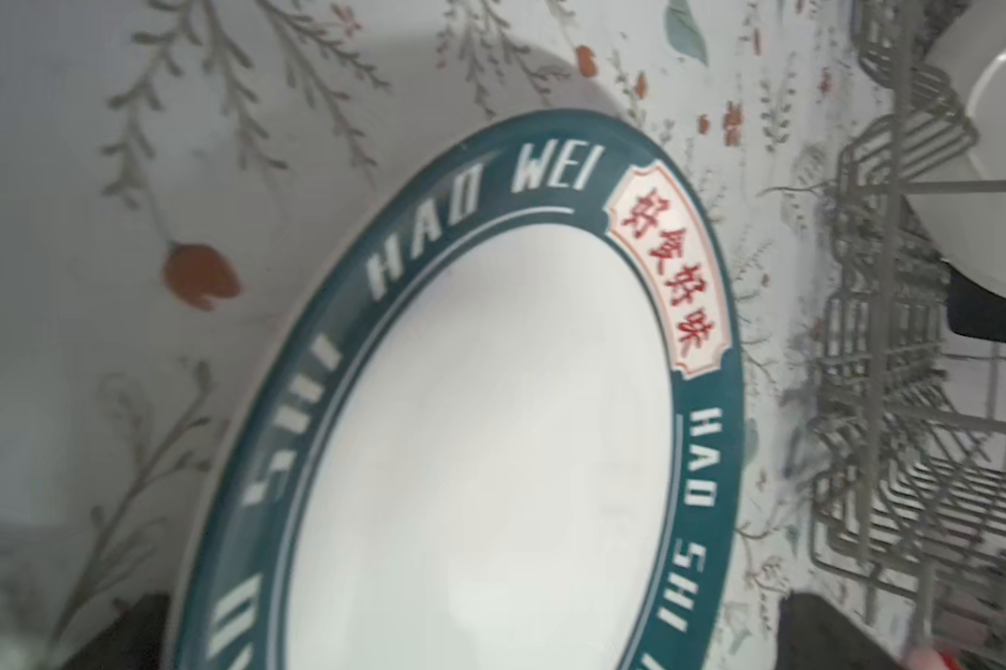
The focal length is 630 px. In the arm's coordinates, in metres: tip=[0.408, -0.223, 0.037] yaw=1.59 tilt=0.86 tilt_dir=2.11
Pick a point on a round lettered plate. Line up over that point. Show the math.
Round lettered plate: pixel (477, 490)
Spot straight below the gripper: (387, 555)
Error right in the picture ~ 0.023 m
Error up in the picture ~ 0.004 m
Picture right, in the arm's axes = (cos(yaw), sin(yaw)) = (cos(1.59), sin(1.59)) = (-0.019, 1.000)
Picture up, in the arm's axes = (-sin(yaw), cos(yaw)) = (-1.000, -0.019)
Move = error right * picture right + error up * picture up = 0.023 * (-0.019, 1.000) + 0.004 * (-1.000, -0.019) = (-0.004, 0.023) m
Target = tip + move = (0.408, -0.223) + (-0.004, 0.023) = (0.404, -0.200) m
Distance to move = sqrt((-0.004)**2 + 0.023**2) = 0.023 m
Already lined up (within 0.02 m)? 0.023 >= 0.02, so no
